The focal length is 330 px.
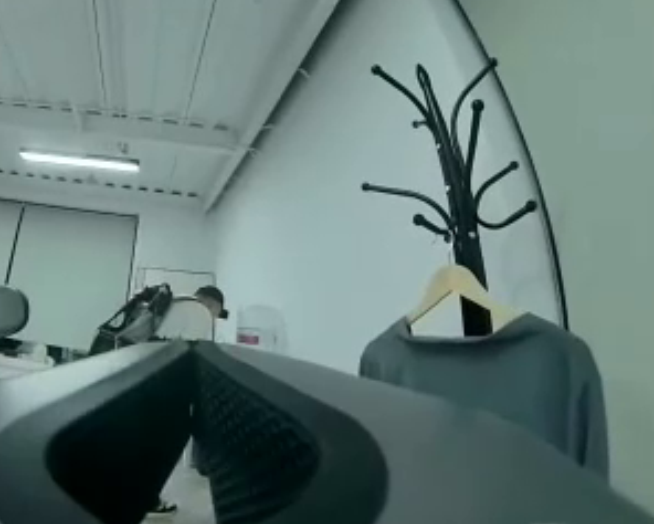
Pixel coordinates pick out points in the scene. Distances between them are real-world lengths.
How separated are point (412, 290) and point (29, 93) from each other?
10.232 feet

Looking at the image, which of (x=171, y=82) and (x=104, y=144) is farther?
(x=104, y=144)

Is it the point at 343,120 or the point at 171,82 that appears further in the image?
the point at 171,82

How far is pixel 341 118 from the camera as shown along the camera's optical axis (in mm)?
1747

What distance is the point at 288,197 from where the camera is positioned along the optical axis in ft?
7.806

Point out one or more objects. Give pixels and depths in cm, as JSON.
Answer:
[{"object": "coat rack", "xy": [462, 182], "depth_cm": 69.7}]

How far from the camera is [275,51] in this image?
1971 mm

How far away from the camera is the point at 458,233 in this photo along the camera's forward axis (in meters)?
0.703

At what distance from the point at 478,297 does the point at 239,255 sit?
3046mm

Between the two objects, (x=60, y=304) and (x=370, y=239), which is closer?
(x=370, y=239)

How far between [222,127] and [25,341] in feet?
12.586

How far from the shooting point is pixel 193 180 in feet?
12.972

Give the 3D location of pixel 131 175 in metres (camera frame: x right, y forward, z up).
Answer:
(-2.462, 3.651, 1.047)

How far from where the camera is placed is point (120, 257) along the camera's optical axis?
4011mm

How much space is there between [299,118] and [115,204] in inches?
129.29

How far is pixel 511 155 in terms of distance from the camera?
3.437ft

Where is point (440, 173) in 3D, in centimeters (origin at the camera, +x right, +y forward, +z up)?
(42.1, 122.6, 30.1)

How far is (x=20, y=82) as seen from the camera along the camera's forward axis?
161.6cm
